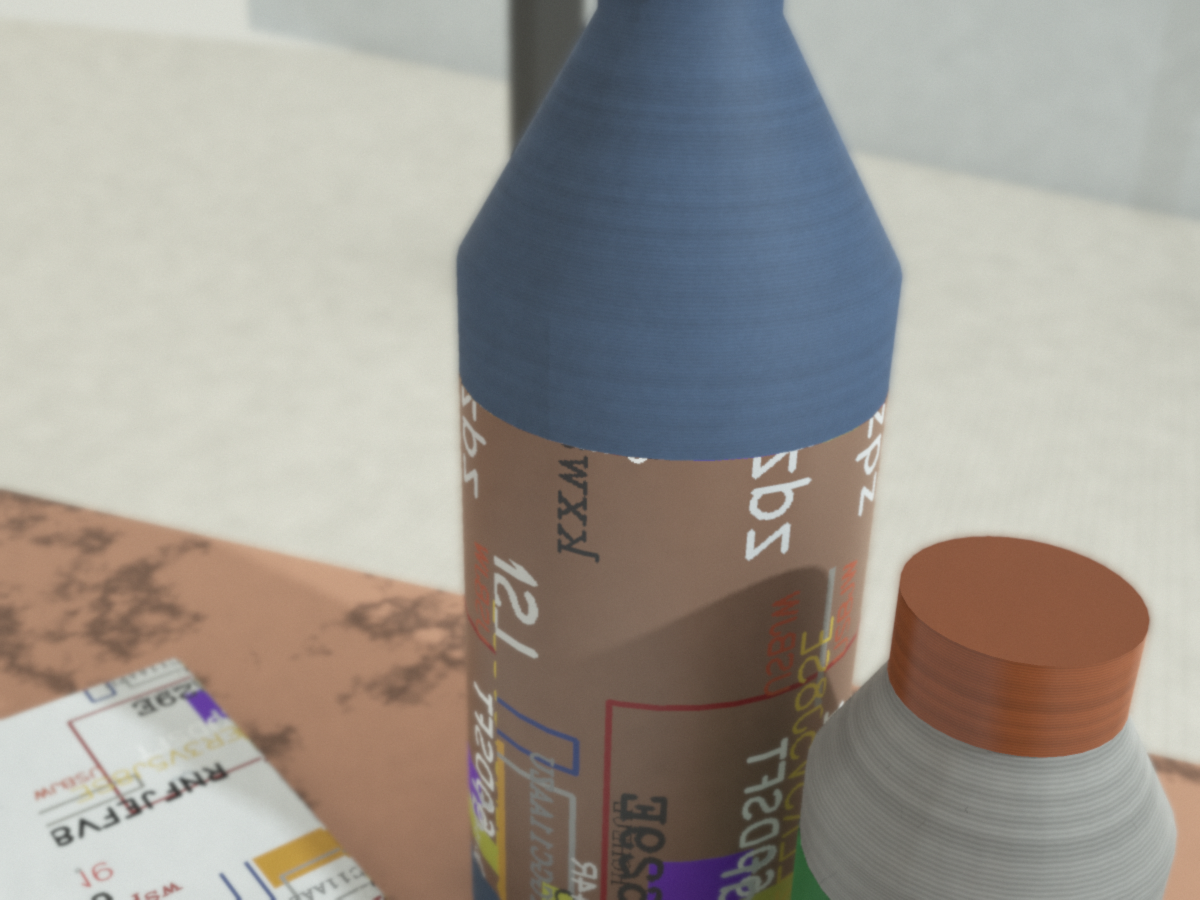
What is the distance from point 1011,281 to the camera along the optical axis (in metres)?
2.828

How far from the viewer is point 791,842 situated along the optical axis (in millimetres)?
224

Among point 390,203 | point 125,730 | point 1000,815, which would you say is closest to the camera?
point 1000,815

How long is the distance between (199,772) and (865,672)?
138.7cm

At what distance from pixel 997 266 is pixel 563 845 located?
2862 mm

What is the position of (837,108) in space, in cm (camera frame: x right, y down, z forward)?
(65.2, -93.7, 376.5)

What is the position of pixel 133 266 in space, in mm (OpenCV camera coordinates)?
(-951, -374, 2797)

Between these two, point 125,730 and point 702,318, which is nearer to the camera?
point 702,318

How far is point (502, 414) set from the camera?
0.194m

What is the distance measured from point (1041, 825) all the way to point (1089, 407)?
7.343 feet

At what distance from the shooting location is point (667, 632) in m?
0.196

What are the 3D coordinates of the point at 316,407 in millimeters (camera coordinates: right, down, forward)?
(-455, -68, 2202)

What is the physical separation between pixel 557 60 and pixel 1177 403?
1.263 metres

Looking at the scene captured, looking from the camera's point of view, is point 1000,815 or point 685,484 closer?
point 1000,815

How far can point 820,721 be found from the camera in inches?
8.53

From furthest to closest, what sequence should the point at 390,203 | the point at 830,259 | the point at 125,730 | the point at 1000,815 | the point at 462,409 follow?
the point at 390,203, the point at 125,730, the point at 462,409, the point at 830,259, the point at 1000,815

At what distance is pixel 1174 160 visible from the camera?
3.234 m

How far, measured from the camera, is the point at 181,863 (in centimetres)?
24.1

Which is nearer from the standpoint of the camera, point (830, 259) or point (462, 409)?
point (830, 259)

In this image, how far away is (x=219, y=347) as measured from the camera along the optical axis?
7.936 ft

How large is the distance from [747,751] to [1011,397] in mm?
2195

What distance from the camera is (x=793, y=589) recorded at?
0.199 metres

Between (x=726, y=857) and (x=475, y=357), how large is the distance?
0.292 feet
